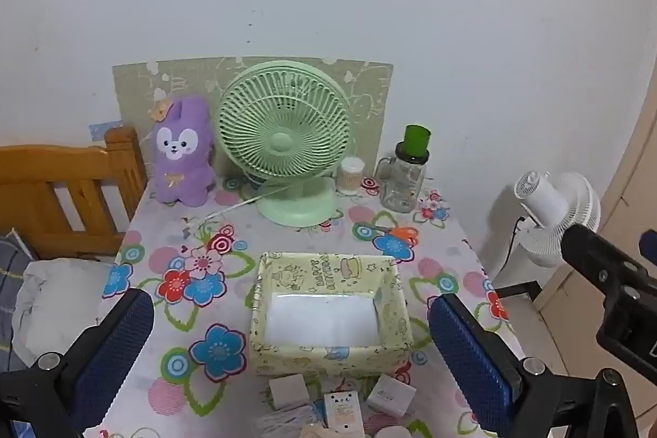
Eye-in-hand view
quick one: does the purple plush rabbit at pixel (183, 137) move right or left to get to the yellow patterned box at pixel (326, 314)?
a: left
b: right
b
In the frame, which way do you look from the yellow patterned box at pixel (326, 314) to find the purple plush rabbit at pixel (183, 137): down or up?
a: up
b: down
a
